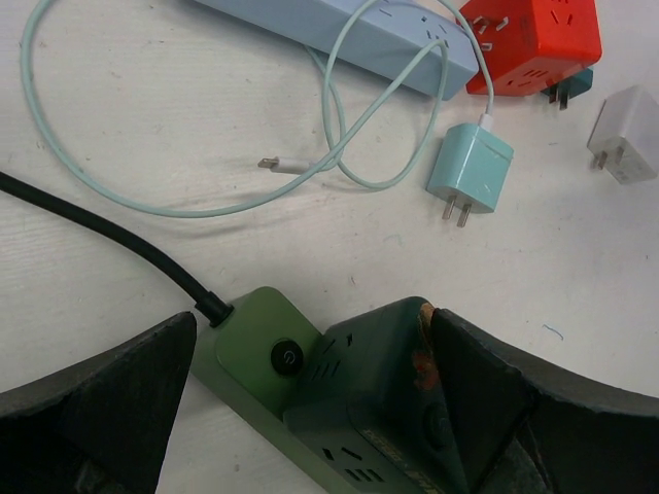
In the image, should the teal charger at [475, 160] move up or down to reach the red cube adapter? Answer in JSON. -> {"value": "up"}
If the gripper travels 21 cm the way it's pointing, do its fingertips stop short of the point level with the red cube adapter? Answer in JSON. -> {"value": false}
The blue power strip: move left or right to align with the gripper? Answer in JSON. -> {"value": "left"}
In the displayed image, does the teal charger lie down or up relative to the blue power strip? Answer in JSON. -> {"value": "down"}
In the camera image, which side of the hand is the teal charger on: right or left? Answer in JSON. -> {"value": "right"}
